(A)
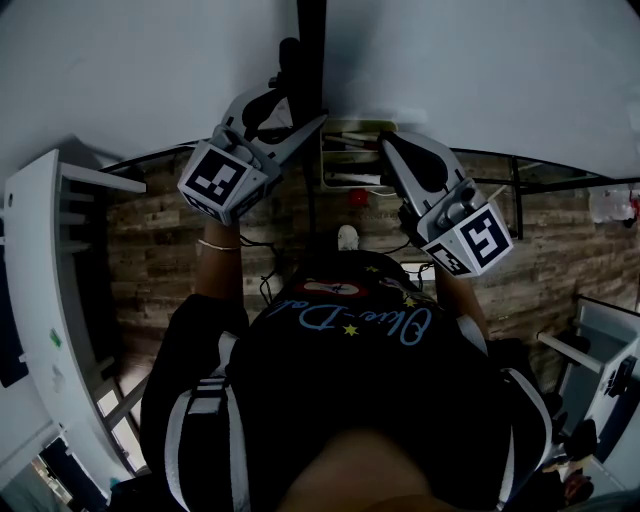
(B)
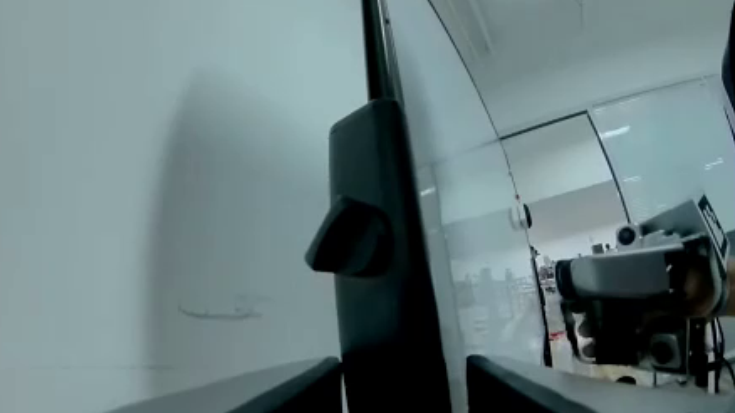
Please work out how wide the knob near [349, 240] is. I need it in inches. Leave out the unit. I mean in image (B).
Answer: 1.1
